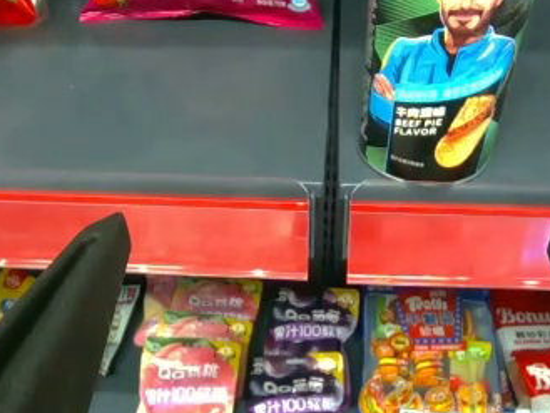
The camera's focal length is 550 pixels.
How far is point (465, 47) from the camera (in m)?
0.203
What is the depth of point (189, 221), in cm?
25.5
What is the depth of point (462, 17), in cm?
19.5
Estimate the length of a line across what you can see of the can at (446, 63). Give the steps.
Actual size ≈ 5.7 cm
Opposite edges: (369, 60), (512, 67)
Apparent size = √((512 - 369)² + (67 - 60)²) = 143 px
